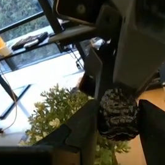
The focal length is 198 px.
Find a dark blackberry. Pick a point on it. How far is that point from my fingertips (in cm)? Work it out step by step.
Where the fingertips would meet: pixel (119, 108), depth ~ 11.0 cm
Dark blackberry: pixel (117, 113), depth ~ 9.8 cm
Forward = object depth - fingertip depth = 9.8 - 11.0 = -1.2 cm
Right of the fingertips ~ -0.2 cm
Down from the fingertips ~ 0.1 cm
Straight-line distance = sqrt(forward**2 + right**2 + down**2) = sqrt((-1.2)**2 + (-0.2)**2 + 0.1**2) = 1.2 cm
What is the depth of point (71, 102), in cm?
29.8
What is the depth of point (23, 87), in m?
3.29
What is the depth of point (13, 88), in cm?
340.5
